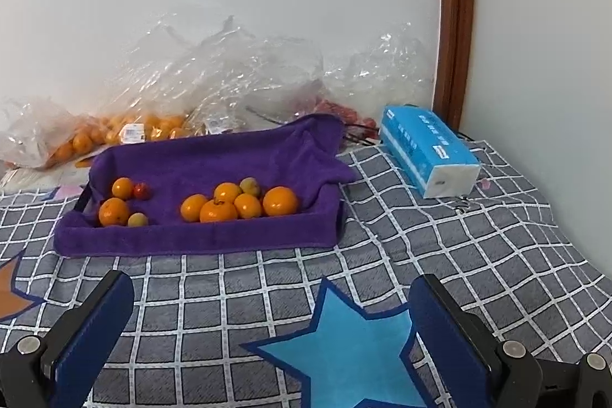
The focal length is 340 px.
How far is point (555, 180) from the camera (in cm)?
39.6
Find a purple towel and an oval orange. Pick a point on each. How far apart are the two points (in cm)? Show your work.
Purple towel: pixel (294, 156), depth ≈ 48.4 cm
Oval orange: pixel (279, 203), depth ≈ 38.4 cm
Difference across the image ≈ 6.5 cm
Depth difference = 48.4 − 38.4 = 10.0 cm
Straight-line distance = √(difference across the image² + depth difference²) = √(6.5² + 10.0²) = 11.9 cm
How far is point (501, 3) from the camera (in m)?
0.441
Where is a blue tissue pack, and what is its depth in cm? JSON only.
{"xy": [437, 163], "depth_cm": 37.3}
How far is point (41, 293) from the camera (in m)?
0.308
